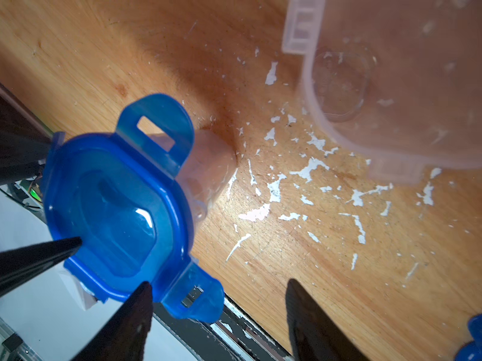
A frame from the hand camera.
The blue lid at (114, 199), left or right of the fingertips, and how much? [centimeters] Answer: 5.0 centimeters to the left or so.
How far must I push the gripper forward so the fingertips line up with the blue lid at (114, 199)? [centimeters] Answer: 1.8 centimeters more.
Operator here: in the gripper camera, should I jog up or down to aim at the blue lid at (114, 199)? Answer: Up, as the camera sees it.
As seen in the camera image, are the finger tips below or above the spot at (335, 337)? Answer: In the camera image, the finger tips are above the spot at (335, 337).
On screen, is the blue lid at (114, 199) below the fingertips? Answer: No.
